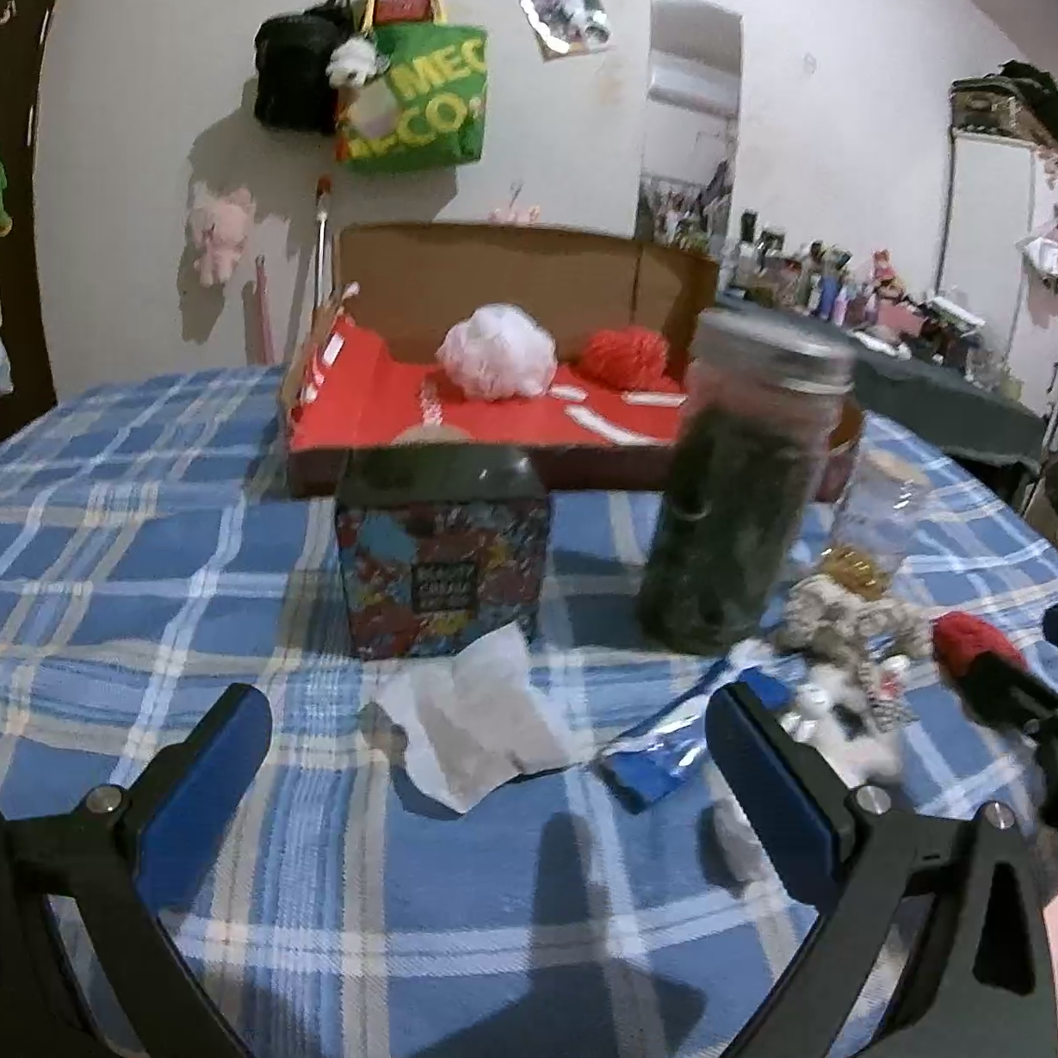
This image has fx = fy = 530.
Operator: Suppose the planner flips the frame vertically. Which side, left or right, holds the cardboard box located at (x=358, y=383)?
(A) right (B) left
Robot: B
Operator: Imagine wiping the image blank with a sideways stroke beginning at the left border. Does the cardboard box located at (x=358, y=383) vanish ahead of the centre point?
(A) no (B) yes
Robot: B
